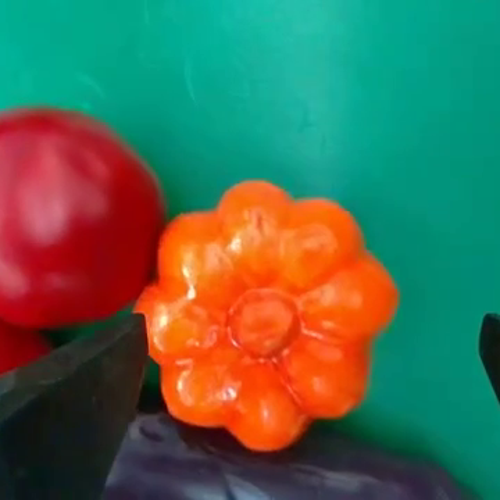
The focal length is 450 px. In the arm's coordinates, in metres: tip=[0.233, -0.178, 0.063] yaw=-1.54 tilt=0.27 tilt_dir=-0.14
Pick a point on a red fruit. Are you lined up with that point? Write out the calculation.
Red fruit: pixel (42, 210)
Spot straight below the gripper: (307, 312)
Offset right in the image: about -0.073 m
Offset up in the image: about 0.030 m
Image right, in the arm's axes = (cos(yaw), sin(yaw)) = (cos(-1.54), sin(-1.54)) = (0.031, -1.000)
Image up, in the arm's axes = (-sin(yaw), cos(yaw)) = (1.000, 0.031)
Move = offset right * image right + offset up * image up = -0.073 * (0.031, -1.000) + 0.030 * (1.000, 0.031) = (0.028, 0.074) m
New position = tip + move = (0.233, -0.178) + (0.028, 0.074) = (0.261, -0.104) m
Length of the move = sqrt(0.028^2 + 0.074^2) = 0.079 m
Lined up (within 0.02 m)? 0.079 >= 0.02, so no
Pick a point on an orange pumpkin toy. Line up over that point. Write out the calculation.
Orange pumpkin toy: pixel (267, 306)
Spot straight below the gripper: (307, 312)
Offset right in the image: about -0.012 m
Offset up in the image: about 0.002 m
Image right, in the arm's axes = (cos(yaw), sin(yaw)) = (cos(-1.54), sin(-1.54)) = (0.031, -1.000)
Image up, in the arm's axes = (-sin(yaw), cos(yaw)) = (1.000, 0.031)
Move = offset right * image right + offset up * image up = -0.012 * (0.031, -1.000) + 0.002 * (1.000, 0.031) = (0.002, 0.012) m
New position = tip + move = (0.233, -0.178) + (0.002, 0.012) = (0.235, -0.166) m
Length of the move = sqrt(0.002^2 + 0.012^2) = 0.012 m
Lined up before the move (within 0.02 m)? 0.012 < 0.02, so yes
